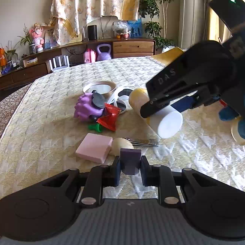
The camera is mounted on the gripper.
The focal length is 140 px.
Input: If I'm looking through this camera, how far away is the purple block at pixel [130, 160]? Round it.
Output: 13 cm
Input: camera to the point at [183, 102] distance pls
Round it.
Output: 18 cm
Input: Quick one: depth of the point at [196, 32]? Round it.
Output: 135 cm
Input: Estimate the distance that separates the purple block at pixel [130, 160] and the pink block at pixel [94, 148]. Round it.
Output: 7 cm
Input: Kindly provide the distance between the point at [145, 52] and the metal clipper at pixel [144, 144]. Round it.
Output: 166 cm
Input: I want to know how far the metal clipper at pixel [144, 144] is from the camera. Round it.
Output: 21 cm
